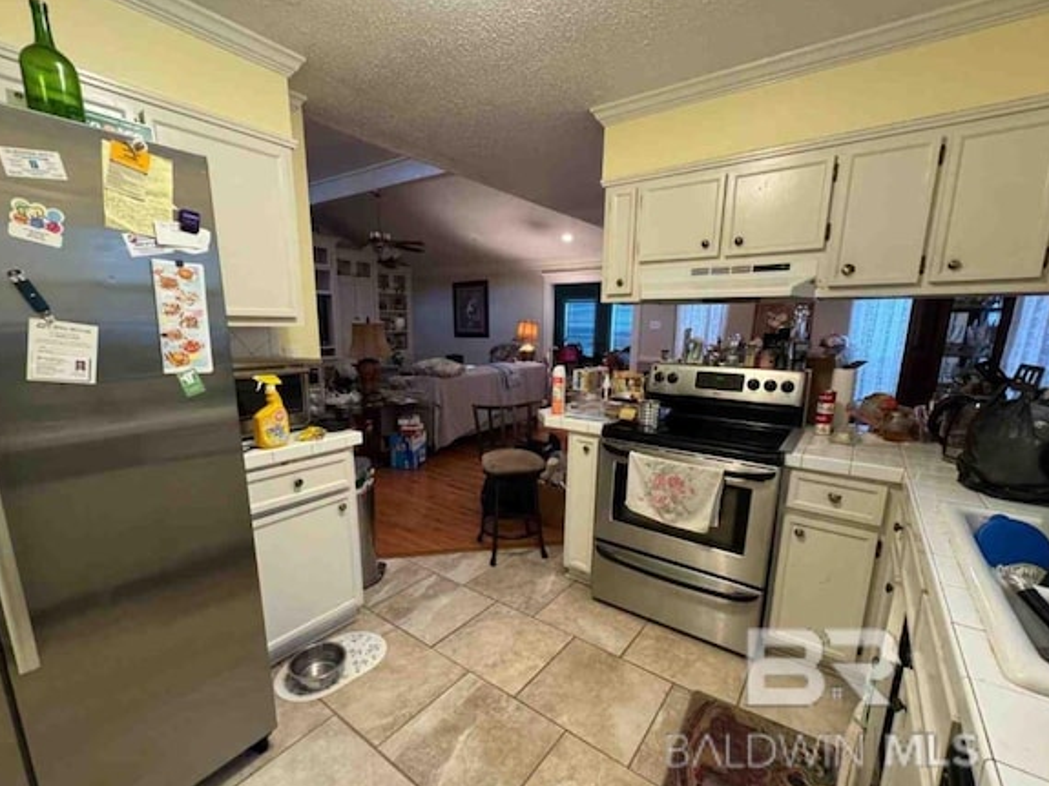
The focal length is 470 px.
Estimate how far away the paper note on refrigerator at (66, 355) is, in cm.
101.7
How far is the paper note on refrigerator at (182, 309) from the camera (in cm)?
121.0
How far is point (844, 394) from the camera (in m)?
2.043
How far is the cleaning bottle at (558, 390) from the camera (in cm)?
250.6
